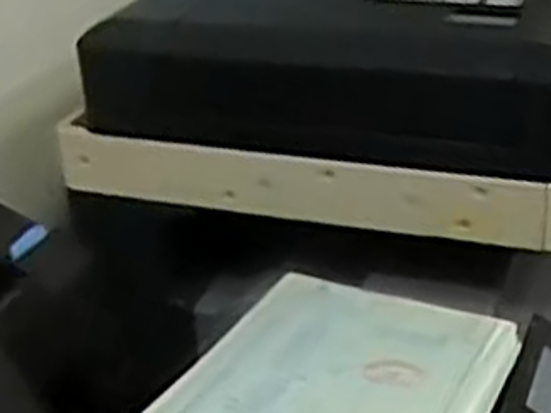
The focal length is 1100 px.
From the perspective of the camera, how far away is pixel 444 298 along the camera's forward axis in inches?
50.56

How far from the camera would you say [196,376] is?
88.3 cm

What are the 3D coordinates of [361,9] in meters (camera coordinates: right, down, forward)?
(0.097, -0.223, 1.241)

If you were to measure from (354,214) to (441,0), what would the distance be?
26.5 centimetres

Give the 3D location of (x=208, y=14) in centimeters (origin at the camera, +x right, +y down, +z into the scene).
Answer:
(-7.3, -21.1, 121.0)

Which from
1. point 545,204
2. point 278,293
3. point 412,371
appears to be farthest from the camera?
point 545,204

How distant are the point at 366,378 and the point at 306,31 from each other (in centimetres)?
44.2

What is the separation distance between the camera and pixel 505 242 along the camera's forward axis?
1.15 m

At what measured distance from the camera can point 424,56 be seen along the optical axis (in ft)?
3.59

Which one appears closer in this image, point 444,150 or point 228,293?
point 444,150

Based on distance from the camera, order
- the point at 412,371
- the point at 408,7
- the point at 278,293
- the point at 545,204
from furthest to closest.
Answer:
the point at 408,7, the point at 545,204, the point at 278,293, the point at 412,371

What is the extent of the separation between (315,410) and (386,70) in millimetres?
401

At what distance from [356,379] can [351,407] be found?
39 mm

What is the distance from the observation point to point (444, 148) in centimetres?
111.7

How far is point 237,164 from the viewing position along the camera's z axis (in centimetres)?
124.1

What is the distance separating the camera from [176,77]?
120.8 centimetres

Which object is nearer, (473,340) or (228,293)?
(473,340)

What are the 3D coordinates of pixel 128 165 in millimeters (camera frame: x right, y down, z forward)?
(-173, -48, 1297)

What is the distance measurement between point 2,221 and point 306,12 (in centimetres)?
41.9

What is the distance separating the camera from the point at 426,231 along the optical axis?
118.3 cm

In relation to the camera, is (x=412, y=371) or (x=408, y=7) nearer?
(x=412, y=371)

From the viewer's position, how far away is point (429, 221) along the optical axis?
1.17 metres

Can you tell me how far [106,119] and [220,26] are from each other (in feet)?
0.64
